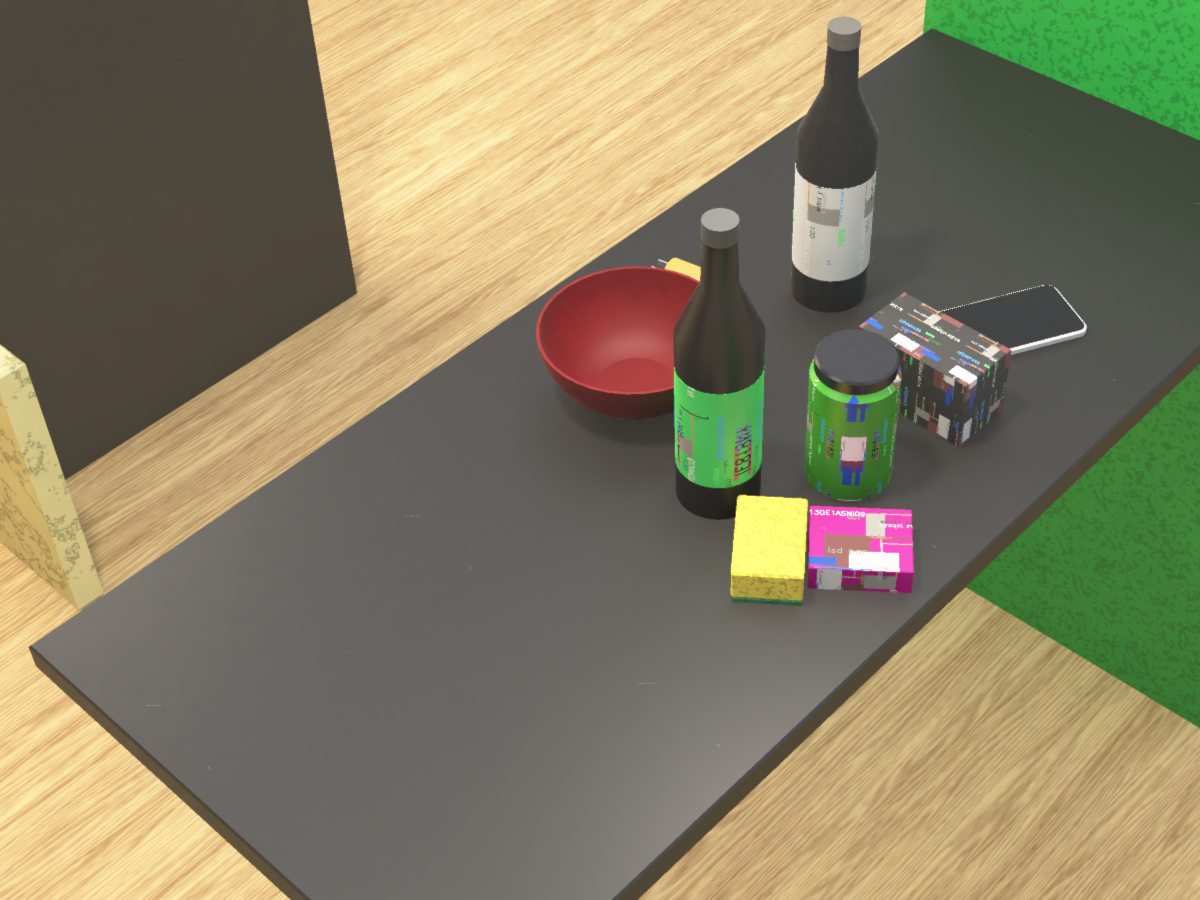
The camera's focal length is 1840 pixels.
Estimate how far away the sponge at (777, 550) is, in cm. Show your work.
True span ≈ 5.9 cm
Edges: (733, 548), (804, 552)
Span in the image = √((804 - 733)² + (552 - 548)²) = 71 px
Depth = focal length × true span / span in the image = 1840 × 5.9 / 71 = 152.9 cm
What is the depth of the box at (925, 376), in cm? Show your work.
True span ≈ 10.0 cm
Edges: (904, 416), (956, 320)
Span in the image = √((956 - 904)² + (416 - 320)²) = 109 px
Depth = focal length × true span / span in the image = 1840 × 10.0 / 109 = 168.8 cm
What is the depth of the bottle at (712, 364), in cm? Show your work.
True span ≈ 7.4 cm
Edges: (674, 364), (764, 364)
Span in the image = 764 - 674 = 90 px
Depth = focal length × true span / span in the image = 1840 × 7.4 / 90 = 151.3 cm
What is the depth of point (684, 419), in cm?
156.3
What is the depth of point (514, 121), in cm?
364.4
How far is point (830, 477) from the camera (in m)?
1.616
